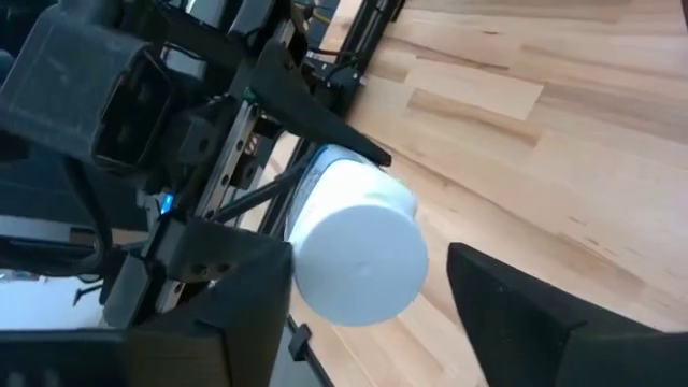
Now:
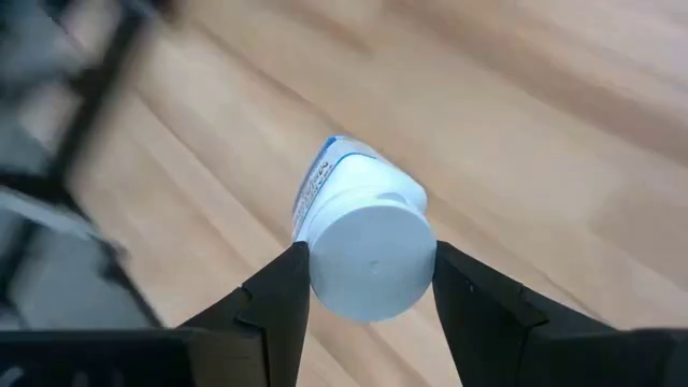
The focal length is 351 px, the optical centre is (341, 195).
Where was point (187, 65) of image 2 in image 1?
hidden
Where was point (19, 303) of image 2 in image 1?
hidden
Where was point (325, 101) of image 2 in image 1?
[490, 185]
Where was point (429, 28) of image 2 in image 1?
[599, 105]
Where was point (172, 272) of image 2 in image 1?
[349, 349]
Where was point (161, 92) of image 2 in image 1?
hidden
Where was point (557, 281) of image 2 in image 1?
out of view
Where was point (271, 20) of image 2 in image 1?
[429, 120]
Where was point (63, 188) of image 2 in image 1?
hidden
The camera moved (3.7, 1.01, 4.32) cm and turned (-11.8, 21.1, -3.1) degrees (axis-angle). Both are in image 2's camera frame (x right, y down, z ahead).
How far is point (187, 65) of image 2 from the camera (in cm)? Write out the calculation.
Match in image 1: hidden, so can't triangulate
Depth by eye ≈ 47.6 cm
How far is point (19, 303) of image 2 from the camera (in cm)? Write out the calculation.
Match in image 1: hidden, so can't triangulate
Depth by eye ≈ 60.6 cm
